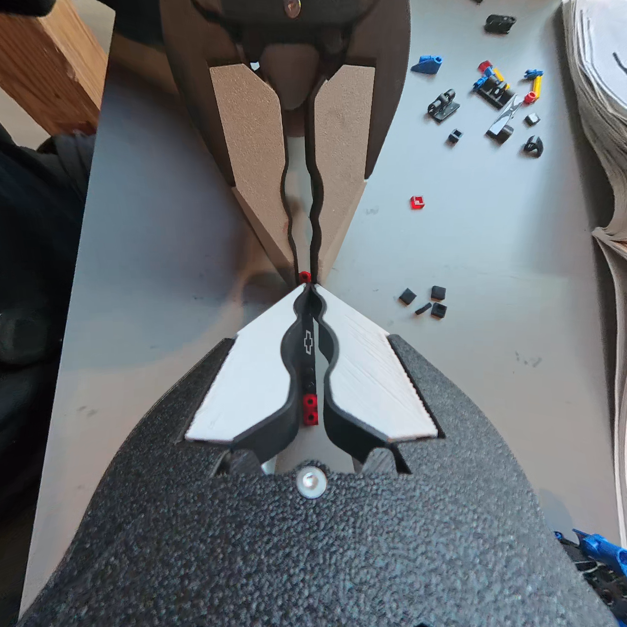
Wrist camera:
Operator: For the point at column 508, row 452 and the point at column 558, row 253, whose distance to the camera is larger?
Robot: The point at column 558, row 253
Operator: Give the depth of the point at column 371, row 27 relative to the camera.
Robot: 9.9 centimeters
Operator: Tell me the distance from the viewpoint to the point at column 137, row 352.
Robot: 14.9 centimeters
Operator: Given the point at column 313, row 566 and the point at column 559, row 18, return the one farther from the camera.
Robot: The point at column 559, row 18
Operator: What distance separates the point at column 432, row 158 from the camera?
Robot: 19.7 centimeters
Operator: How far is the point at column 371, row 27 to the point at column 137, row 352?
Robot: 18.4 centimeters
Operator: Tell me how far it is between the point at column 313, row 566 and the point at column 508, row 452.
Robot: 5.0 centimeters
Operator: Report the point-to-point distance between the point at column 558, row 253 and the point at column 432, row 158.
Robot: 11.3 centimeters
